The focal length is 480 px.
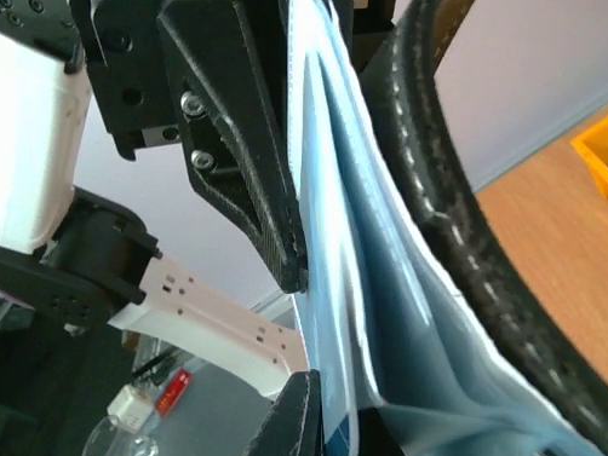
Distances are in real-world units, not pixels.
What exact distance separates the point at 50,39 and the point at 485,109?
0.613m

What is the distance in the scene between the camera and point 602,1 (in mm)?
614

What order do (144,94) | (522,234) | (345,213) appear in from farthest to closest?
(522,234), (144,94), (345,213)

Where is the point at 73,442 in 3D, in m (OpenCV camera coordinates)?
(-1.361, 1.267, 2.839)

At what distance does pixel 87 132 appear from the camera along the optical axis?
0.672 m

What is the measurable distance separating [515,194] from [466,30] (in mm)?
230

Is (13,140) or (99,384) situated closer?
(13,140)

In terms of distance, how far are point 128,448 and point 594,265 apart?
77.9 centimetres

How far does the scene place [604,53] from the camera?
2.154 ft

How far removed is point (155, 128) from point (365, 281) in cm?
12.0

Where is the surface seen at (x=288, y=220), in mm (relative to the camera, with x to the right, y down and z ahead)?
(-3, -2, 105)

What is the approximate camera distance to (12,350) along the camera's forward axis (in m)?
4.336

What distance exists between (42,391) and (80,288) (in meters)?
3.886

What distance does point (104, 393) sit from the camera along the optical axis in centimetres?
293.3

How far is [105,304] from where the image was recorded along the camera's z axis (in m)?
0.375

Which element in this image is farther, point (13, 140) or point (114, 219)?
point (114, 219)

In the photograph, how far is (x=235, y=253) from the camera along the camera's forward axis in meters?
0.820

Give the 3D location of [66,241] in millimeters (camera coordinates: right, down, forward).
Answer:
(-185, 10, 375)

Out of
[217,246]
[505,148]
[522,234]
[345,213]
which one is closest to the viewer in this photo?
[345,213]

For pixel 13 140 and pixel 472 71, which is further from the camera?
pixel 472 71

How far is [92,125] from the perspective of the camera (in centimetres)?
66.5

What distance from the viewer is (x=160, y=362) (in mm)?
1016

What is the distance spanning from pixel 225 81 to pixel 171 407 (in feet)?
2.874
